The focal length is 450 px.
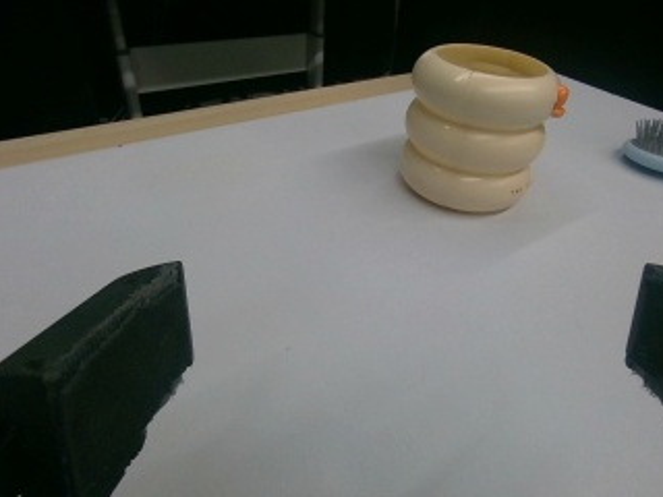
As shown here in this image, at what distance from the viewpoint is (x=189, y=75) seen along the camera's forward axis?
5.349 ft

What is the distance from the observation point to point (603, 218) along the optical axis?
0.336 meters

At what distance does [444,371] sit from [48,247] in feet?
0.778

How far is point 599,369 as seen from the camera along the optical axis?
0.729 feet

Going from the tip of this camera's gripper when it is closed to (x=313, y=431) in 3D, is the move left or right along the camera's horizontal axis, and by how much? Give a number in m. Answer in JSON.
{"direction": "left", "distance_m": 0.026}

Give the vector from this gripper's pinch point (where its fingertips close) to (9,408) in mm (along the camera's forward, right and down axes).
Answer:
(-57, -57, 11)

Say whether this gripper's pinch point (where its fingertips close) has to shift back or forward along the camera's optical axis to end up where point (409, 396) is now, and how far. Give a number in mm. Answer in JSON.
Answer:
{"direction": "forward", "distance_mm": 95}

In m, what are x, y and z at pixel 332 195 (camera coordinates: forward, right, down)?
(0.337, 0.002, -0.039)

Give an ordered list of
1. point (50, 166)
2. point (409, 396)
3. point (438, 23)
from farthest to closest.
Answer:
point (438, 23) → point (50, 166) → point (409, 396)

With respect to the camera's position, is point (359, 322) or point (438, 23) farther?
point (438, 23)

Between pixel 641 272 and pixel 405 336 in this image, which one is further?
pixel 641 272

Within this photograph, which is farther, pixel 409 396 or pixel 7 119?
pixel 7 119

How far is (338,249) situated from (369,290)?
4.1 centimetres

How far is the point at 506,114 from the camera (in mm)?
273

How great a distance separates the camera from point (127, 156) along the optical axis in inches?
14.43

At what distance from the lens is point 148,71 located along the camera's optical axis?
154.8cm

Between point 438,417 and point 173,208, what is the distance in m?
0.219

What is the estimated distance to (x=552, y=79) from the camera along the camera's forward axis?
11.02 inches

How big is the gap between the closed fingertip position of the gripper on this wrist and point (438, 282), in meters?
0.163

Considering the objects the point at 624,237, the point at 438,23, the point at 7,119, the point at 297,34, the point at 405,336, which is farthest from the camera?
the point at 297,34

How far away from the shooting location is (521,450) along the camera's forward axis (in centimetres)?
18.7

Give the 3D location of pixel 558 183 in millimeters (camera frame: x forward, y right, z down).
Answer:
(374, 197, -57)

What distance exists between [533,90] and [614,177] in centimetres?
18.1

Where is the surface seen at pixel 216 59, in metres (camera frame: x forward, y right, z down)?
(1.645, -0.407, -0.679)

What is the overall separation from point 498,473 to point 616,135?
43.3 centimetres

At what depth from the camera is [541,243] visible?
305 millimetres

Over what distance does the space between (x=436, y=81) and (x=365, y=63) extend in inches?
84.27
